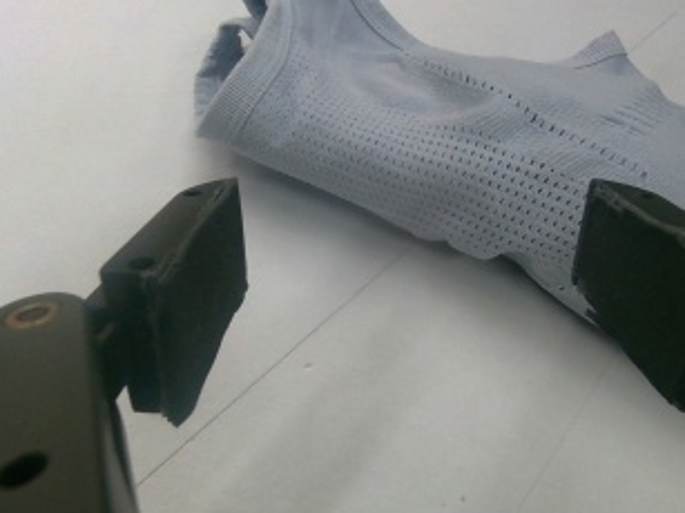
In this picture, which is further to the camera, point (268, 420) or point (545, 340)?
point (545, 340)

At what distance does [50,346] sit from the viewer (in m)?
0.07

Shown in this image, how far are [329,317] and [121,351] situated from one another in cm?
11.6

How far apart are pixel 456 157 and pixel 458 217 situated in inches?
0.91

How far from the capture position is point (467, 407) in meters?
0.17

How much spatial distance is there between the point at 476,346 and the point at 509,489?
0.171 ft

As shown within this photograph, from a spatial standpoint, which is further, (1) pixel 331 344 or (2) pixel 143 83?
(2) pixel 143 83

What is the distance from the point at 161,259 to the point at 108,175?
0.16m

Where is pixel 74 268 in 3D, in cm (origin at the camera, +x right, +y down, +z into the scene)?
(-10.0, 0.5, 18.8)

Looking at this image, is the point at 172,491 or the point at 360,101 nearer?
the point at 172,491

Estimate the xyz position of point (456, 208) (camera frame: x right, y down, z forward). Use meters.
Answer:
(0.043, -0.018, 0.182)

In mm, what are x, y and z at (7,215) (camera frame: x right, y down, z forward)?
(-130, -16, 198)

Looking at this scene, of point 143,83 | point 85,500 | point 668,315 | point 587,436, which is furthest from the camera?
point 143,83

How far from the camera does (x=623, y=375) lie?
18.9 cm

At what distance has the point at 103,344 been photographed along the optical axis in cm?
7.3

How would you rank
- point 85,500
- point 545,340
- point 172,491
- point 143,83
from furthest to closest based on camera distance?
point 143,83 > point 545,340 > point 172,491 > point 85,500

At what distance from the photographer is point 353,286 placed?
19.7 cm

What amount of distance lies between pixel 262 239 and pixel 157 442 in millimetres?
85

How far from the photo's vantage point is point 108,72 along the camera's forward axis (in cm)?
24.8

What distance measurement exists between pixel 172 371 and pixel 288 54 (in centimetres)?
15.2

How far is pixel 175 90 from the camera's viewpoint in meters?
0.25

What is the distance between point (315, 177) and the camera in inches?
7.67

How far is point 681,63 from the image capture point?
0.32 meters
